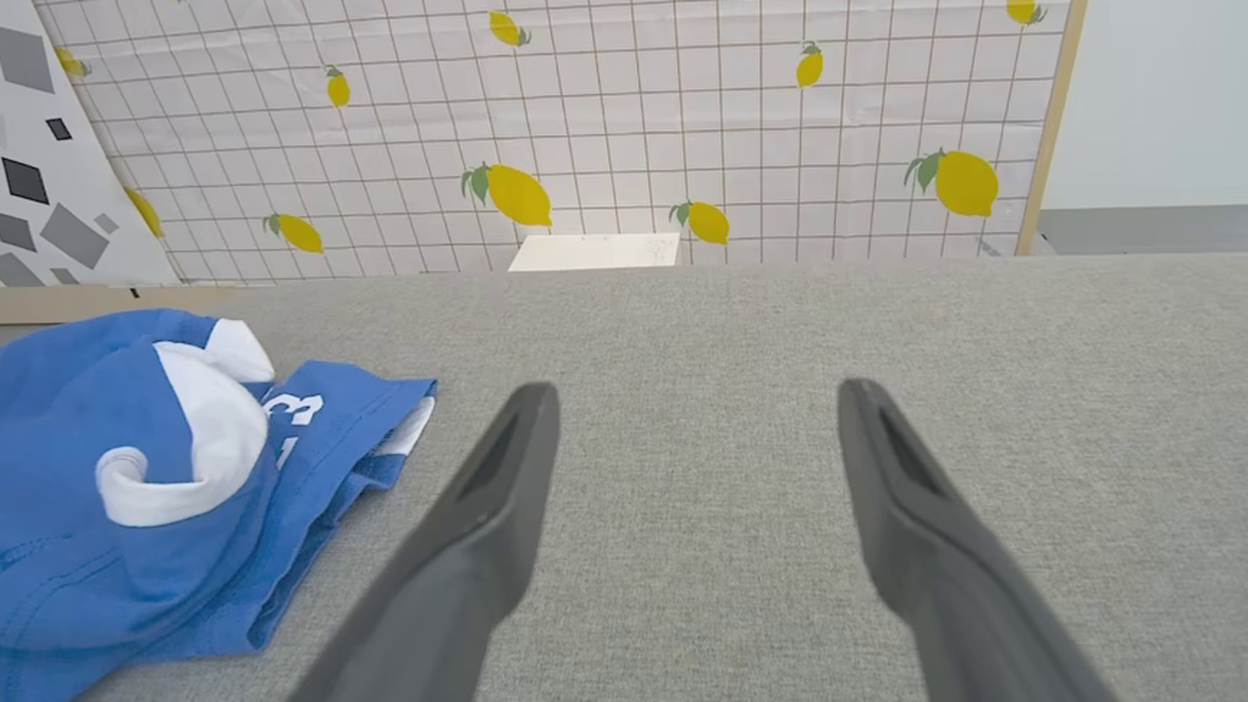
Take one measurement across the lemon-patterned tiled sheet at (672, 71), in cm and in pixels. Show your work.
Actual size: about 124.8 cm
Opposite edges: (68, 71), (1055, 71)
Size in pixels = 1055 - 68 = 987 px
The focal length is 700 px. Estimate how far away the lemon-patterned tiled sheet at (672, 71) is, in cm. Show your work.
Distance from the camera = focal length * actual size / size in pixels = 700 * 124.8 / 987 = 88.5 cm
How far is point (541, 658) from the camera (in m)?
0.232
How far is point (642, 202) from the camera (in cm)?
94.8
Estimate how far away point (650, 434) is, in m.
0.312
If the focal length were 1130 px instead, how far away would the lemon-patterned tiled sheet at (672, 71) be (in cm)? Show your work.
Distance from the camera = focal length * actual size / size in pixels = 1130 * 124.8 / 987 = 142.9 cm
